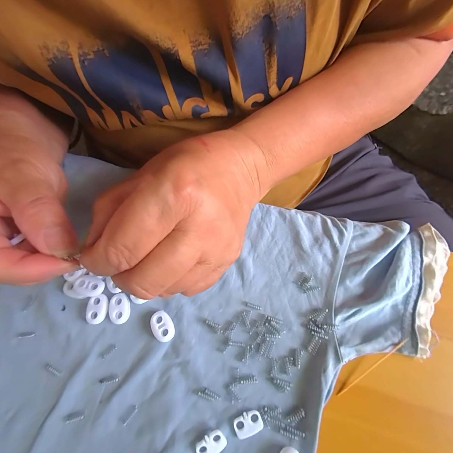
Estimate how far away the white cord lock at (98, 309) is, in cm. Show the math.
Opposite edges: (96, 295), (96, 324)
Physical size ≈ 2.2 cm
Apparent size = 324 - 295 = 29 px
Focal length ≈ 240 px
Distance = focal length * physical size / apparent size = 240 * 2.2 / 29 = 18.2 cm
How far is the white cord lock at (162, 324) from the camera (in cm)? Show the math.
Opposite edges: (162, 310), (162, 342)
Physical size ≈ 2.4 cm
Apparent size = 342 - 310 = 32 px
Distance = focal length * physical size / apparent size = 240 * 2.4 / 32 = 18.0 cm
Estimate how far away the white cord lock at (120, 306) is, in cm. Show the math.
Opposite edges: (119, 293), (119, 324)
Physical size ≈ 2.4 cm
Apparent size = 324 - 293 = 31 px
Distance = focal length * physical size / apparent size = 240 * 2.4 / 31 = 18.6 cm
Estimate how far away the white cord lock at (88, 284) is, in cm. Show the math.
Opposite edges: (73, 285), (105, 285)
Physical size ≈ 2.5 cm
Apparent size = 105 - 73 = 32 px
Distance = focal length * physical size / apparent size = 240 * 2.5 / 32 = 18.8 cm
